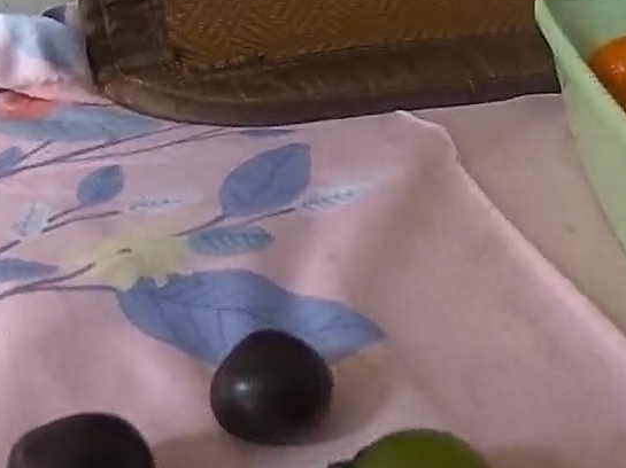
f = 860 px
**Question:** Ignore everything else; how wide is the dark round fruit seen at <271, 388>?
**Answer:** To fit around the dark round fruit seen at <271, 388>, the fingers should spread 0.024 metres.

